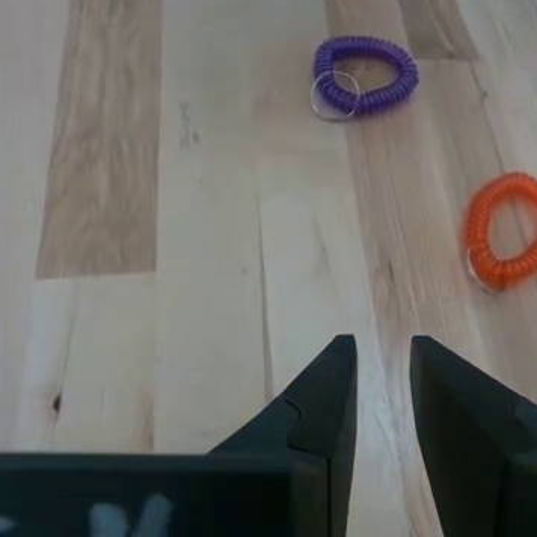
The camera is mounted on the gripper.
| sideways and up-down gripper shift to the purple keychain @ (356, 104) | 0.001 meters to the left / 0.047 meters up |
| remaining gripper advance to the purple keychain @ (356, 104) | 0.157 meters |
